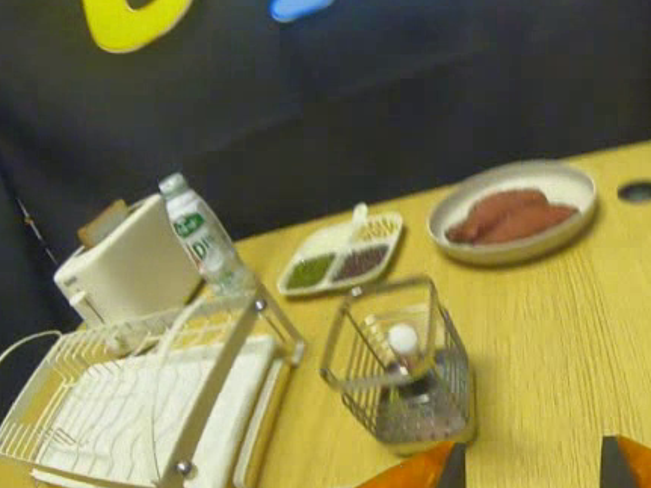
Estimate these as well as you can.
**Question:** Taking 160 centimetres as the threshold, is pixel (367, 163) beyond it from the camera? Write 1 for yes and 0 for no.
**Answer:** 0

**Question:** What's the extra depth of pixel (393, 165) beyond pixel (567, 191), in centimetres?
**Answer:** 25.2 centimetres

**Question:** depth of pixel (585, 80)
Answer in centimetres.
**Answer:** 59.9 centimetres

